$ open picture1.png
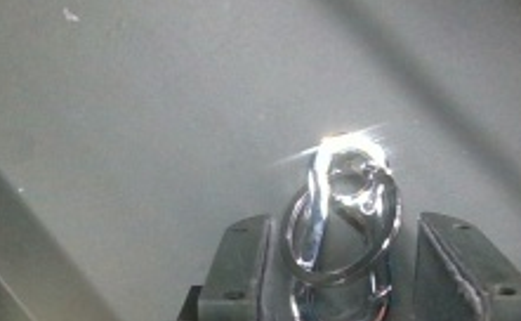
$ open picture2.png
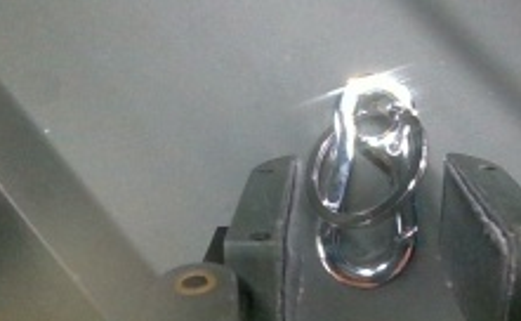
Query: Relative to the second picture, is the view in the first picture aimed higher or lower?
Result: higher
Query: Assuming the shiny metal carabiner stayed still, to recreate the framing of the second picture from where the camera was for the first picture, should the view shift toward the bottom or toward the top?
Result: toward the bottom
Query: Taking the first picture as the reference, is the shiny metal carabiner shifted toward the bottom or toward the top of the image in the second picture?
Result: toward the top
